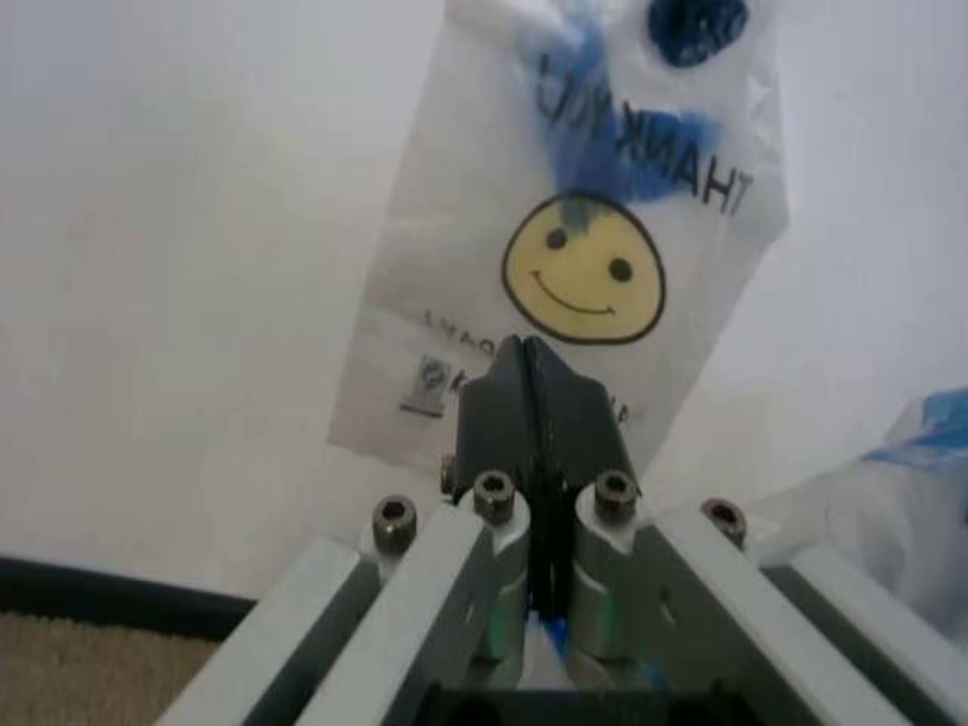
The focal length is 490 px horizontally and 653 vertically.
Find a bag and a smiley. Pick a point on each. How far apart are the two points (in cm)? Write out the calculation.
Bag: pixel (590, 200), depth ≈ 32.4 cm
Smiley: pixel (583, 273), depth ≈ 34.8 cm
Gap across the image ≈ 3.2 cm
Depth gap = 34.8 - 32.4 = 2.4 cm
Total distance = √(gap across the image² + depth gap²) = √(3.2² + 2.4²) = 4.0 cm
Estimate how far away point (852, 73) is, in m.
0.328
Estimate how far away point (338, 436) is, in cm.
39.9
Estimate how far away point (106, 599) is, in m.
0.441
